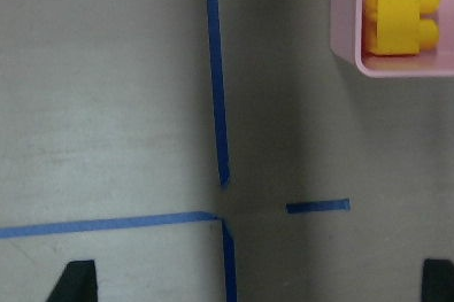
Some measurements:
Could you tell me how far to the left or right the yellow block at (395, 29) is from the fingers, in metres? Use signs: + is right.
0.132

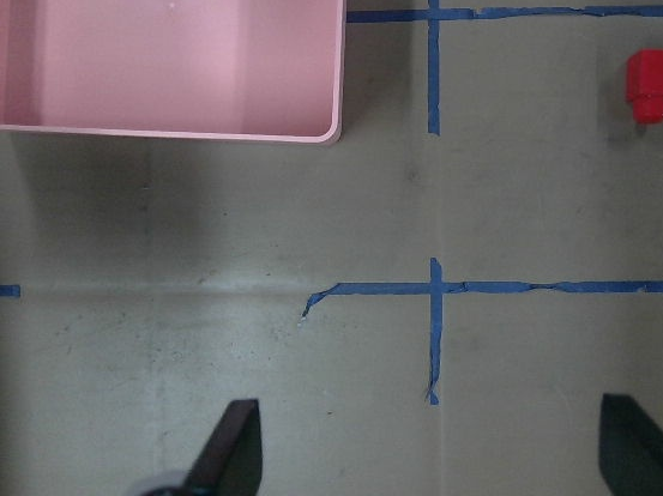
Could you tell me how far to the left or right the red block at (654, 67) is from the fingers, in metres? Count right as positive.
0.204

